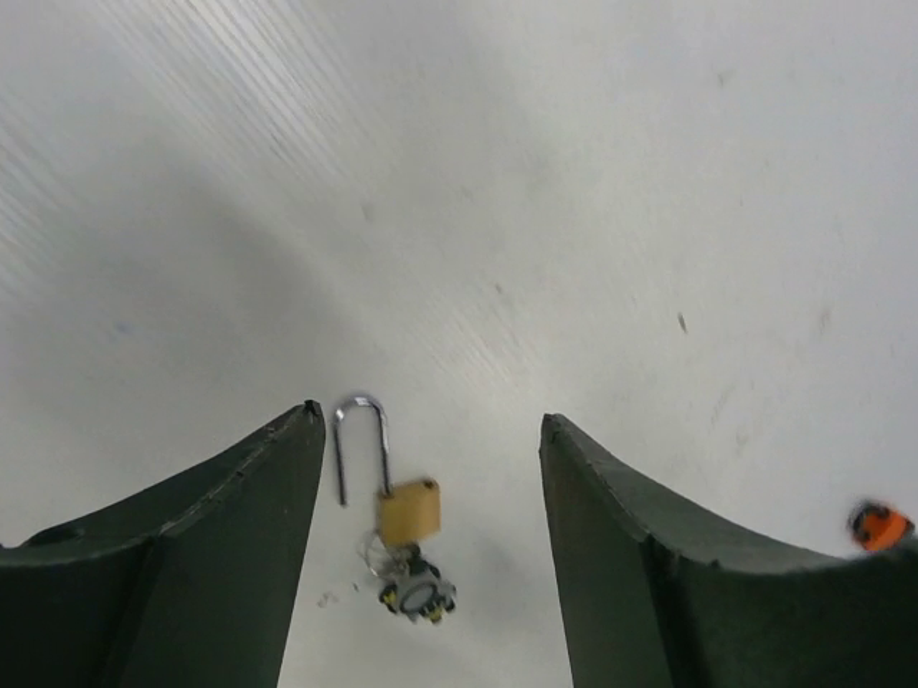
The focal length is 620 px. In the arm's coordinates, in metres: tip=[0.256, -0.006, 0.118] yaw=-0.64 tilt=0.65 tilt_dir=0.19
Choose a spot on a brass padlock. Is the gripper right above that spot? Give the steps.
Brass padlock: pixel (409, 502)
Where the gripper would land: (306, 287)
Offset right in the picture ≈ 0.038 m
Offset up in the picture ≈ -0.109 m
Picture right, in the arm's axes = (cos(yaw), sin(yaw)) = (cos(-0.64), sin(-0.64)) = (0.802, -0.597)
Picture up, in the arm's axes = (-sin(yaw), cos(yaw)) = (0.597, 0.802)
Move = offset right * picture right + offset up * picture up = 0.038 * (0.802, -0.597) + (-0.109) * (0.597, 0.802) = (-0.035, -0.110) m
New position = tip + move = (0.256, -0.006) + (-0.035, -0.110) = (0.221, -0.116) m
Distance to move = sqrt((-0.035)^2 + (-0.110)^2) = 0.115 m
Lined up (within 0.02 m)? 0.115 >= 0.02, so no
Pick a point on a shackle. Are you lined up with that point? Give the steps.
Shackle: pixel (362, 400)
Where the gripper would land: (306, 287)
Offset right in the picture ≈ 0.020 m
Offset up in the picture ≈ -0.055 m
Picture right, in the arm's axes = (cos(yaw), sin(yaw)) = (cos(-0.64), sin(-0.64)) = (0.802, -0.597)
Picture up, in the arm's axes = (-sin(yaw), cos(yaw)) = (0.597, 0.802)
Move = offset right * picture right + offset up * picture up = 0.020 * (0.802, -0.597) + (-0.055) * (0.597, 0.802) = (-0.017, -0.056) m
New position = tip + move = (0.256, -0.006) + (-0.017, -0.056) = (0.239, -0.062) m
Distance to move = sqrt((-0.017)^2 + (-0.056)^2) = 0.059 m
Lined up (within 0.02 m)? 0.059 >= 0.02, so no
